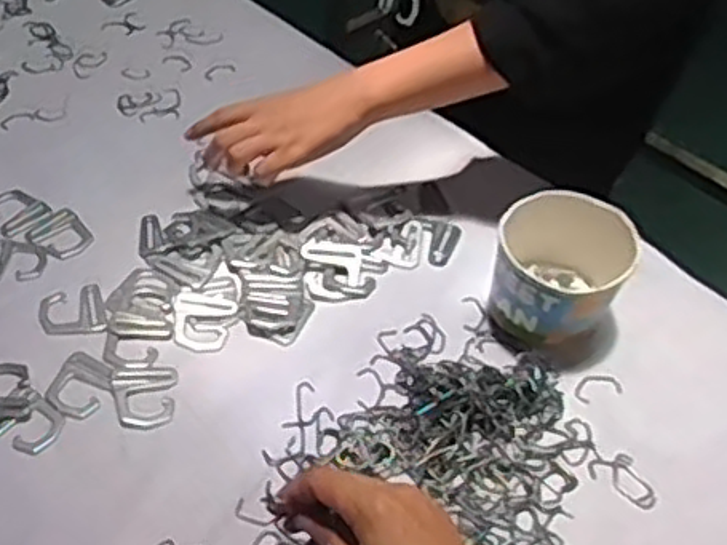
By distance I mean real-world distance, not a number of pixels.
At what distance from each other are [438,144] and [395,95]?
7.27 inches

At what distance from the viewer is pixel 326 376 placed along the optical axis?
2.185 feet

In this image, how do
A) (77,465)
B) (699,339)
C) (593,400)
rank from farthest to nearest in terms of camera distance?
(699,339), (593,400), (77,465)

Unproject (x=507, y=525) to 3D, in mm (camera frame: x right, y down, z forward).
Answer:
(86, 161, 598)

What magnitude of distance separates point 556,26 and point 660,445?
0.304 m

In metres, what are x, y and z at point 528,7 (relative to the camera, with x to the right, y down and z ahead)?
(0.111, -0.190, 0.704)

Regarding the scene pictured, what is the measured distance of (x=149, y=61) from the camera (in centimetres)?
93.6

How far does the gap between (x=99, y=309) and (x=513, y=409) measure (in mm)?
313

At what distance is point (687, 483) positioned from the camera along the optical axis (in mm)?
656

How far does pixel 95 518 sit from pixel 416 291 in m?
0.315

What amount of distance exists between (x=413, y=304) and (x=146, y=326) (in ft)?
0.686

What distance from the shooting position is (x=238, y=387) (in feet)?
2.116

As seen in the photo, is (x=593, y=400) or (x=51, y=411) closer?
(x=51, y=411)

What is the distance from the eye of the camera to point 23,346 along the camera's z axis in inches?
25.29

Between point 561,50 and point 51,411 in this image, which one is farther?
point 561,50

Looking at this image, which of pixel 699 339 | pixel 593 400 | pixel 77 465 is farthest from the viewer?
pixel 699 339

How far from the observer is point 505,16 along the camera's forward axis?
0.715 m

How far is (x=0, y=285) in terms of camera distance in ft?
2.256

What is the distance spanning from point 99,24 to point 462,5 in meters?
0.385

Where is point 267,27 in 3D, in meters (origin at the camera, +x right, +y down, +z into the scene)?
(-0.109, -0.267, 0.997)

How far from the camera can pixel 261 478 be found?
1.940 ft

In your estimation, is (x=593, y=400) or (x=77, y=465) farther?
(x=593, y=400)

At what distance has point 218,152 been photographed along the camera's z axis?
735 mm
